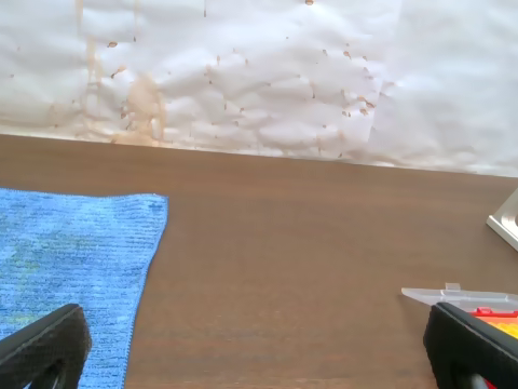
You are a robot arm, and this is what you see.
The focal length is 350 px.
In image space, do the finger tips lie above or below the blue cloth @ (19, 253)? The finger tips appear below the blue cloth @ (19, 253) in the photo.
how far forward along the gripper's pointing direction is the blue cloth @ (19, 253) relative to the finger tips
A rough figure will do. For the fingertips to be even with the blue cloth @ (19, 253), the arm must advance 19 centimetres.
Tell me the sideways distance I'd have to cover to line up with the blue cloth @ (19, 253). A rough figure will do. Measured sideways from the fingers, the position of the blue cloth @ (19, 253) is 24 centimetres to the left.
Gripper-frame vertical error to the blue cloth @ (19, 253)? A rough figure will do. In gripper coordinates, the vertical correction needed to align with the blue cloth @ (19, 253) is 13 centimetres down.
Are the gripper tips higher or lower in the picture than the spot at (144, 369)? In the picture, the gripper tips appear higher than the spot at (144, 369).
